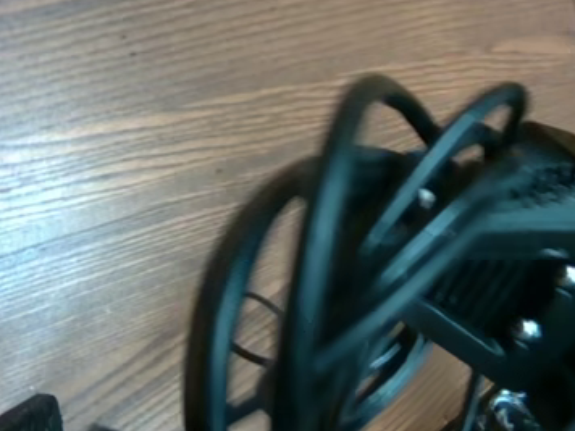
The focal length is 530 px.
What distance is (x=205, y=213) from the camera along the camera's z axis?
0.42 metres

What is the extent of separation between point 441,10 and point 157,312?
50.1 centimetres

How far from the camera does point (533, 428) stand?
0.261 feet

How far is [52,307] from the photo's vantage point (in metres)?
0.35

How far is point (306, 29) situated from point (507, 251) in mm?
429

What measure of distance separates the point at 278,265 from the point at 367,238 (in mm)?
329

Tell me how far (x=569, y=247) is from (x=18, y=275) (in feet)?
1.07

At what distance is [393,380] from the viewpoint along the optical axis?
165 mm

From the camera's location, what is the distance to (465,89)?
64.2 cm

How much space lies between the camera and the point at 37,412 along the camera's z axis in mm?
84

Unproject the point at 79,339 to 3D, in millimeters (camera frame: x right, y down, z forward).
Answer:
(-143, 86, 355)

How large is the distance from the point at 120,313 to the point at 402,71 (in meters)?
0.40

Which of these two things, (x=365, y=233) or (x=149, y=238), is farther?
(x=149, y=238)

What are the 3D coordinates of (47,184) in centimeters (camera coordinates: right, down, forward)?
(-16.7, -2.1, 36.3)

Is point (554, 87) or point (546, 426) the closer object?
point (546, 426)

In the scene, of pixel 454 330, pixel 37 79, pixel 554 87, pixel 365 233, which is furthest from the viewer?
pixel 554 87

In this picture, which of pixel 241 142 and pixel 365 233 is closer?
pixel 365 233

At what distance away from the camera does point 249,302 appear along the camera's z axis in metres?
0.43

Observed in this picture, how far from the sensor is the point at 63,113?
37.9cm

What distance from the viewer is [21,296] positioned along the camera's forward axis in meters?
0.34

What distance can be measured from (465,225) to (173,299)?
0.30m

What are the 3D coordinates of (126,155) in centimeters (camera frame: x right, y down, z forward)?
(-12.2, -4.5, 39.8)

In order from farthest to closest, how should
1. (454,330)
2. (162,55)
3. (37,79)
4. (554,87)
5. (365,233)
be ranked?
(554,87)
(162,55)
(37,79)
(454,330)
(365,233)
